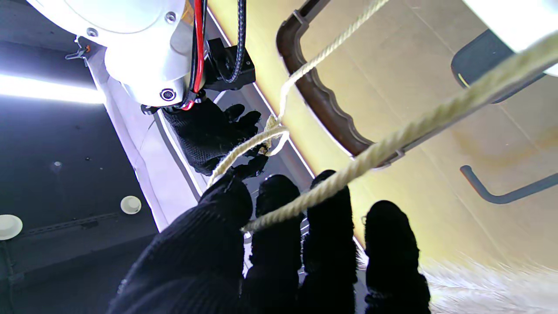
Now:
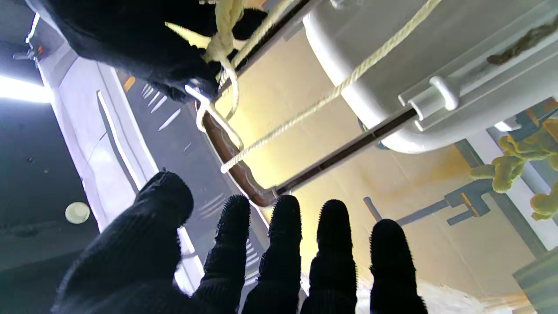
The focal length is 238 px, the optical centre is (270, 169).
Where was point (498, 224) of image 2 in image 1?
out of view
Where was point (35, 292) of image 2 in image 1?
[100, 277]
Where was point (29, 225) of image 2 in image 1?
[91, 217]
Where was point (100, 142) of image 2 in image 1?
[149, 131]
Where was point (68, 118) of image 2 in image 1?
[118, 111]
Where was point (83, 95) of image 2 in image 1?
hidden
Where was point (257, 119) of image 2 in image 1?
hidden
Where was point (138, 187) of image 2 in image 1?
[189, 173]
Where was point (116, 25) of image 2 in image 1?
moved
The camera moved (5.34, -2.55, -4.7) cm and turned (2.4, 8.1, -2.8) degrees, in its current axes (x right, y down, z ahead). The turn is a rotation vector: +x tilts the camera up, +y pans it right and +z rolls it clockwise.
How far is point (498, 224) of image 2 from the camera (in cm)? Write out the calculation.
In image 1: out of view, so can't triangulate
Estimated depth ≈ 32.7 cm
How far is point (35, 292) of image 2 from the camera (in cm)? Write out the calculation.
In image 1: (100, 277)
Lens distortion: too large to triangulate
Estimated depth ≈ 161.3 cm
